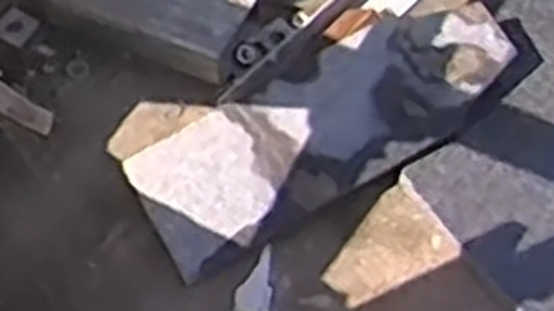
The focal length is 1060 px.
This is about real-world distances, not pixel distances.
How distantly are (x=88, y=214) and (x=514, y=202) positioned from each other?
1.277 feet

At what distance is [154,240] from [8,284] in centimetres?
13.6

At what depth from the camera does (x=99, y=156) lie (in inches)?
39.71

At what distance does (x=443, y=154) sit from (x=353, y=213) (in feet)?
0.336

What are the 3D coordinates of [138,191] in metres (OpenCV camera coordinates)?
(-0.125, 0.032, 0.949)

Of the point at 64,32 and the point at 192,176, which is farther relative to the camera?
the point at 64,32

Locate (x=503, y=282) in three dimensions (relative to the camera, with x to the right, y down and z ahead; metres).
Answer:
(0.196, 0.110, 0.930)

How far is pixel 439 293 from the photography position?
3.060ft

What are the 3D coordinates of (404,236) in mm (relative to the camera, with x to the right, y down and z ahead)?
(116, 74, 970)

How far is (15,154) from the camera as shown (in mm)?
1017

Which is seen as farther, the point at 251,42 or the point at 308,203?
the point at 251,42

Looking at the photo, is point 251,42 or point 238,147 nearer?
point 238,147

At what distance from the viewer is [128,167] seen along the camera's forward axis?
95.5 cm

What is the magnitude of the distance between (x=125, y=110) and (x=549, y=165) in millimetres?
411

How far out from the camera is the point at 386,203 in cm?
99.0

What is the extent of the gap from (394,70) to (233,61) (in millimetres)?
177

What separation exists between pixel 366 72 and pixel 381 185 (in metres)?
0.108

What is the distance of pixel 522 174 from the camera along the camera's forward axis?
0.977 metres

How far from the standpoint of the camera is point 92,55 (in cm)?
109.8

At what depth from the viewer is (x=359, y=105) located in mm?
979

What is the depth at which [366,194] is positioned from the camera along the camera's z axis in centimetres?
96.3
